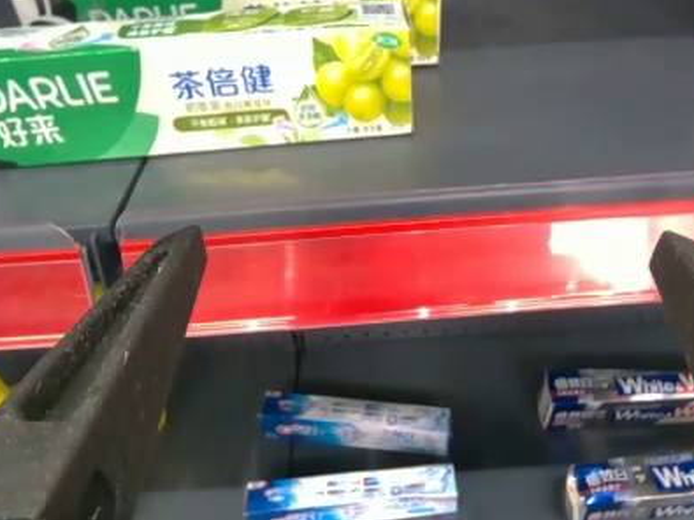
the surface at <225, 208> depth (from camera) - 0.23 m.
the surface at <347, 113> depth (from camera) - 0.25 m.
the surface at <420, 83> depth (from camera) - 0.31 m.
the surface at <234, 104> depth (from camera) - 0.25 m.
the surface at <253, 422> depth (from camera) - 0.65 m.
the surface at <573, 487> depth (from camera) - 0.52 m.
